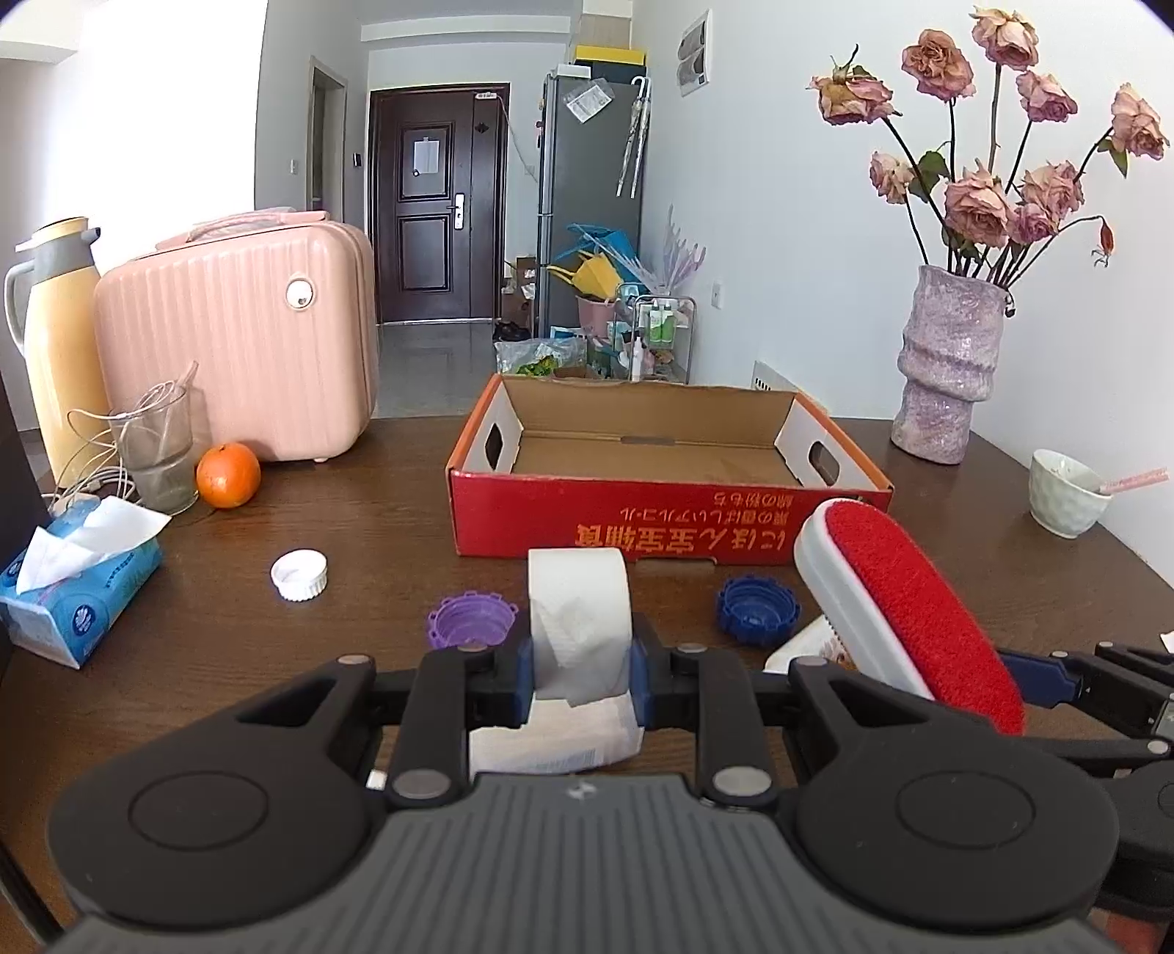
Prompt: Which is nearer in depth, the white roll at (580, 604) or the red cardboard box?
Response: The white roll.

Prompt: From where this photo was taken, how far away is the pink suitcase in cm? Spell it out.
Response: Forty-one centimetres.

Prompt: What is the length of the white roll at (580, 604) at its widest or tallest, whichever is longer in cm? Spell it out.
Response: Four centimetres.

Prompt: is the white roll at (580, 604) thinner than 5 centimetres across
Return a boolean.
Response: True

